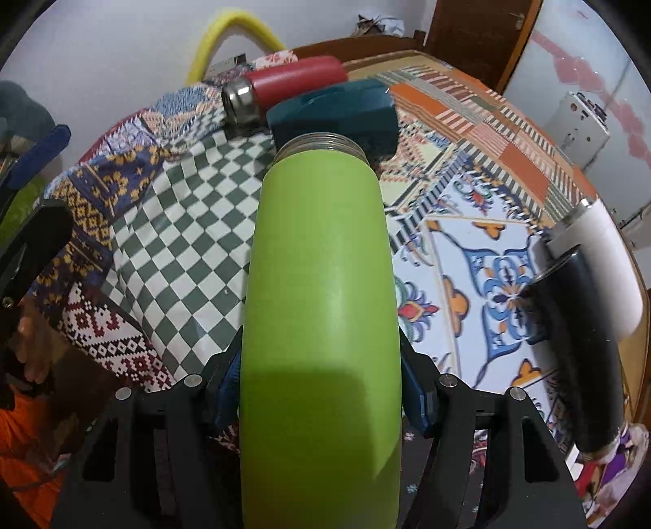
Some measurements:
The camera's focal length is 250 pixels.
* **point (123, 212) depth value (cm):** 17.1
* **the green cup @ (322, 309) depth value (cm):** 7.8
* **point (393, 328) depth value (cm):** 8.6
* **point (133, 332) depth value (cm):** 19.6
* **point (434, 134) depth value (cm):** 23.6
